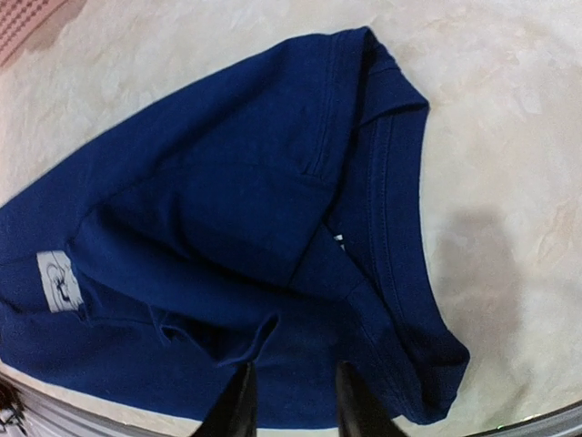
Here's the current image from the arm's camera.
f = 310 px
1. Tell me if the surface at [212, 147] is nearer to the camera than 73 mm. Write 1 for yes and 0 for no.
0
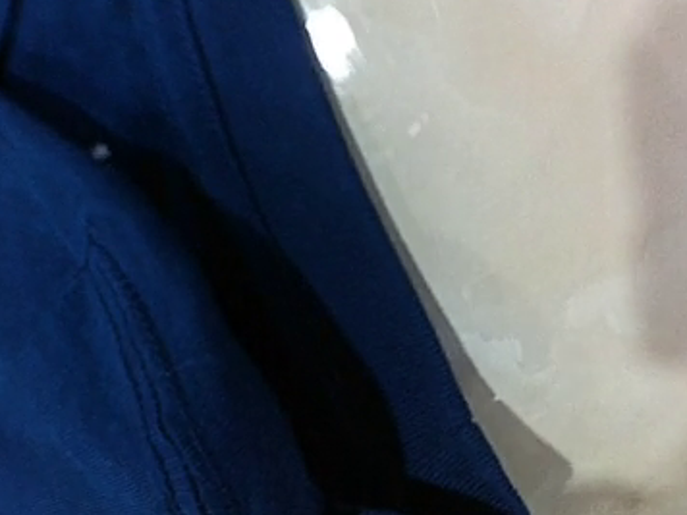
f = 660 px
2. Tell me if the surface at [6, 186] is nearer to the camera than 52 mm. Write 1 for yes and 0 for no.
0
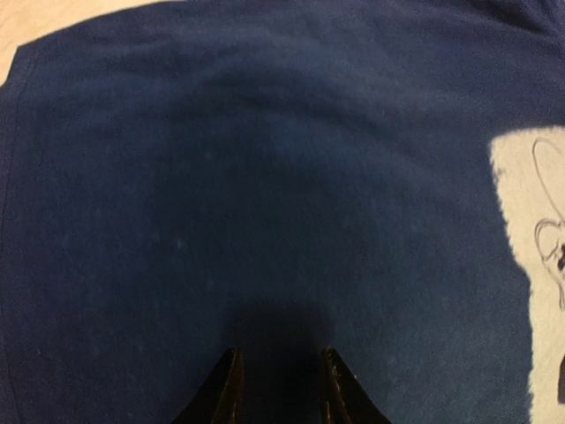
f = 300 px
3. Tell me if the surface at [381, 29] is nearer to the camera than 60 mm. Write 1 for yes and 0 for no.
0
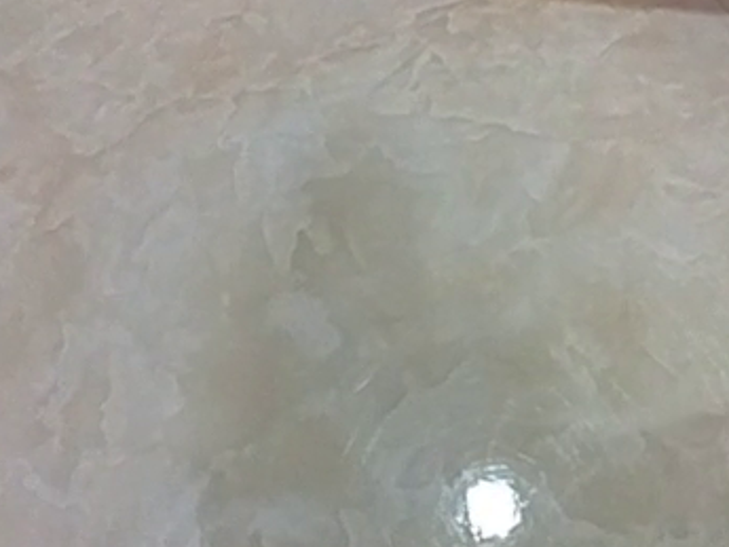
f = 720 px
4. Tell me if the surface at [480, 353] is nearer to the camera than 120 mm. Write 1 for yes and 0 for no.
0
